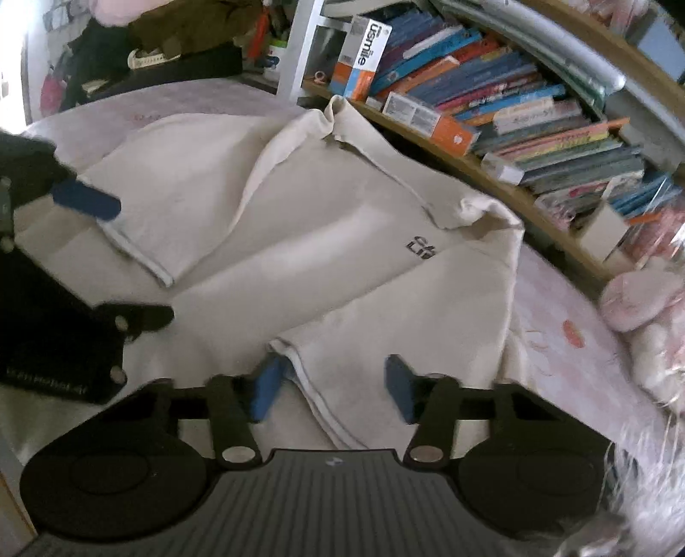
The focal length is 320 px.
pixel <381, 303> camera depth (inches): 8.4
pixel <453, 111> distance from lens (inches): 16.4
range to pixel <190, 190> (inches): 9.4
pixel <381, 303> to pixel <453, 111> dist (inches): 15.0
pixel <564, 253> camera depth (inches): 15.0
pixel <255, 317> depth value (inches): 7.2
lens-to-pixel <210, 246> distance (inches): 8.3
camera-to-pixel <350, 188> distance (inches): 12.1
